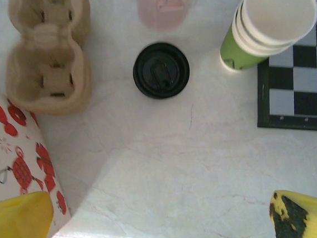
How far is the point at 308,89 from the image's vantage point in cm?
35.6

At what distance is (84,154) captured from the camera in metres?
0.37

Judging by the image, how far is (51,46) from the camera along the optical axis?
0.31 metres

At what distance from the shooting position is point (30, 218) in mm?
79

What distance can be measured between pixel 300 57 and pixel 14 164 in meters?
0.44

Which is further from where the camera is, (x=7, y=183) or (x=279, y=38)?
(x=279, y=38)

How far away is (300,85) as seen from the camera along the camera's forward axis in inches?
14.03

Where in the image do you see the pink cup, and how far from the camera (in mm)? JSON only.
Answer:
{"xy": [162, 5], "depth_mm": 331}

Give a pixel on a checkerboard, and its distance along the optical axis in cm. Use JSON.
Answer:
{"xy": [300, 91], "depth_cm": 35.5}

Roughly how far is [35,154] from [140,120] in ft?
0.55

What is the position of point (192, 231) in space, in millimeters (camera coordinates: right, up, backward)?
(56, -185, -360)

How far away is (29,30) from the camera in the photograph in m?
0.31

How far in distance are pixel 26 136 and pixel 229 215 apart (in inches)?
13.20

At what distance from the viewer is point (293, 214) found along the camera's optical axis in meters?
0.08

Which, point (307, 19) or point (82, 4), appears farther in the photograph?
point (82, 4)

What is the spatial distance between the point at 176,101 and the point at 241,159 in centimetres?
15.0

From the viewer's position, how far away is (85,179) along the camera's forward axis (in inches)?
14.44

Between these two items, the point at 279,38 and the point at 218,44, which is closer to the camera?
the point at 279,38

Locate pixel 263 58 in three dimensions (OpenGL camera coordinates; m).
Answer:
(0.154, 0.088, -0.322)

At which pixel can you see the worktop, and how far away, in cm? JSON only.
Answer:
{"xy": [204, 169], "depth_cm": 37.4}

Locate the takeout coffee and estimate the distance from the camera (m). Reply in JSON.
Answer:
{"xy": [162, 71], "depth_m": 0.366}
